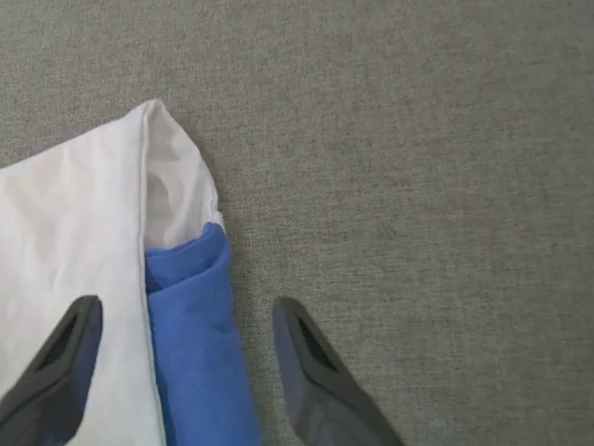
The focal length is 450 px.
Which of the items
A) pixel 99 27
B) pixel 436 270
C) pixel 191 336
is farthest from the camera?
pixel 99 27

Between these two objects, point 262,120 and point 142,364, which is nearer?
point 142,364

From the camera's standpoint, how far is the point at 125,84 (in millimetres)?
208

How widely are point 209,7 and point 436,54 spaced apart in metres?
0.11

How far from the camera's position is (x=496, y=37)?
0.21m

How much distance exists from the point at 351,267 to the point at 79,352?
0.365 ft

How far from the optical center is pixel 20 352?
0.511ft

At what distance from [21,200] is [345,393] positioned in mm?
170

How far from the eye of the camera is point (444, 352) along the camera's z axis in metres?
0.16

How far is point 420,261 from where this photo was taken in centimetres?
17.4

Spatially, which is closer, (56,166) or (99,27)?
(56,166)

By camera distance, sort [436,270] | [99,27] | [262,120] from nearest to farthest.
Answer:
[436,270]
[262,120]
[99,27]

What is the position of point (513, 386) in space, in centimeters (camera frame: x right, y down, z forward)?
(6.9, 5.4, 16.1)

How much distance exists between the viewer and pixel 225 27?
0.22 m

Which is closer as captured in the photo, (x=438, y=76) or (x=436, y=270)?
(x=436, y=270)

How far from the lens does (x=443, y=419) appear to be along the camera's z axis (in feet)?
0.52

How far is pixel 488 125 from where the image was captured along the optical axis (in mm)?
195

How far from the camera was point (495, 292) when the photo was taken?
6.72 inches

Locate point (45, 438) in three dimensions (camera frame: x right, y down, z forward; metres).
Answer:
(-0.041, 0.036, 0.065)

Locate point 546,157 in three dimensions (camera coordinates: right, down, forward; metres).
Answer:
(0.089, -0.023, 0.190)

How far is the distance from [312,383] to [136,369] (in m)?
0.10

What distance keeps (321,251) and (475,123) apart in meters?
0.08
